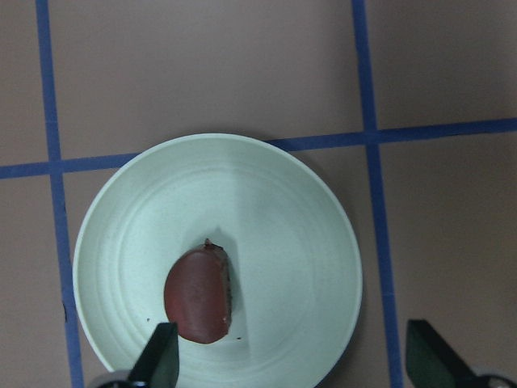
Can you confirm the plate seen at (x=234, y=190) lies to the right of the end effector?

no

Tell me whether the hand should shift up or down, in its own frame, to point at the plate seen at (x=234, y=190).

Go up.

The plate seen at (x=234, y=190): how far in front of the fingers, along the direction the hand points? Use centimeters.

12.1 centimeters from the fingertips.

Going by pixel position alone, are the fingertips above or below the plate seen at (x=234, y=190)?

In the camera image, the fingertips are below the plate seen at (x=234, y=190).

